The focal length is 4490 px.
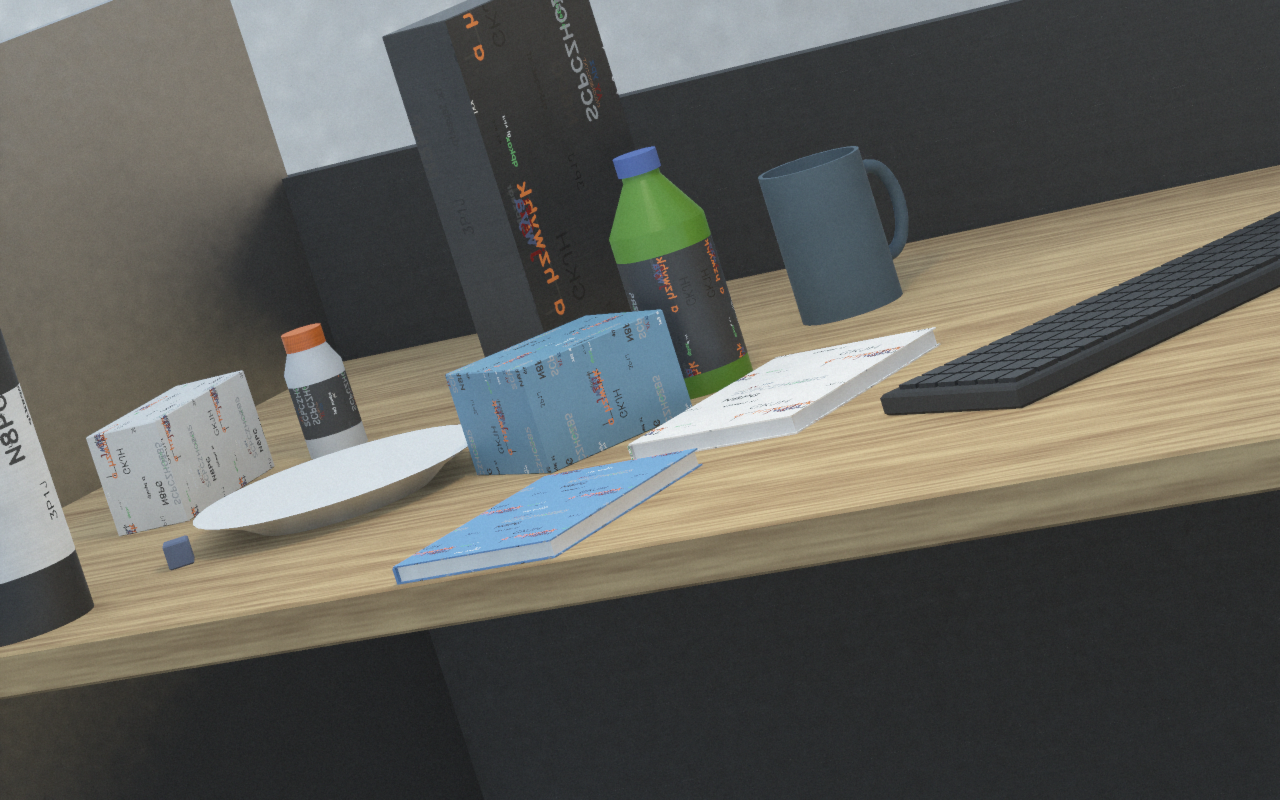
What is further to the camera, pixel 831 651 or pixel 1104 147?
pixel 831 651

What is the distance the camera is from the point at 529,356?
2936mm

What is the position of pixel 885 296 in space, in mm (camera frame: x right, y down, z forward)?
(172, -73, 3149)

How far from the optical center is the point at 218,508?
3.068 metres

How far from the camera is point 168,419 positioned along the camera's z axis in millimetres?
3167

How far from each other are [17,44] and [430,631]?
2.075ft

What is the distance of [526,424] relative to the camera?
9.556 ft

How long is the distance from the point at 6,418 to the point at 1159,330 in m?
0.749

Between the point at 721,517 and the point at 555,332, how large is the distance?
1.403 ft

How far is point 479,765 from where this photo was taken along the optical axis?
3764 mm

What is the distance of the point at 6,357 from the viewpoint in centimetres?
291.3

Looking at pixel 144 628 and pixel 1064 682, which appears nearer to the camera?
pixel 144 628

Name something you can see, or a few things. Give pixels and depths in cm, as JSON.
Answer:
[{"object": "plate", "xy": [337, 484], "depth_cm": 309.4}]

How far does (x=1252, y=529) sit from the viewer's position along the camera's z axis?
332.0cm

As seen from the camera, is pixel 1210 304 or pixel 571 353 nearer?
pixel 1210 304

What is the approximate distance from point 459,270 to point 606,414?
31.0 centimetres

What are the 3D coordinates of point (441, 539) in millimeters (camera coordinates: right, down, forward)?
(-121, 85, 2741)

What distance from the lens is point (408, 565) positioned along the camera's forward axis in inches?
106.17
